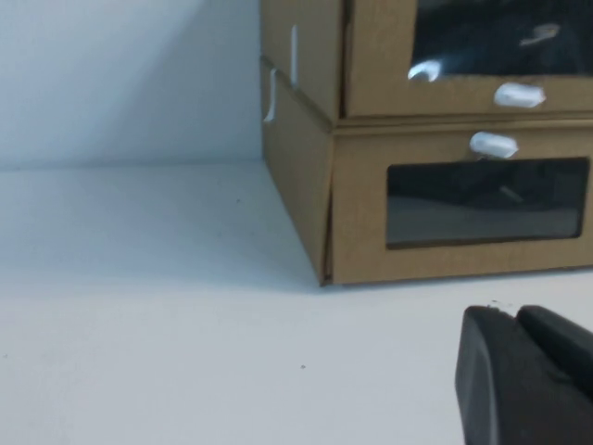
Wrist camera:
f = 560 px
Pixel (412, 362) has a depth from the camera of 15.3 in.
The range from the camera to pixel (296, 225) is 22.1 in.
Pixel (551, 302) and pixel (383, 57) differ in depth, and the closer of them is pixel (383, 57).
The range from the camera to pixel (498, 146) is 17.2 in.
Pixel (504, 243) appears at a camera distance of 19.3 in.
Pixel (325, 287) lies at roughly 18.7 in from the camera.
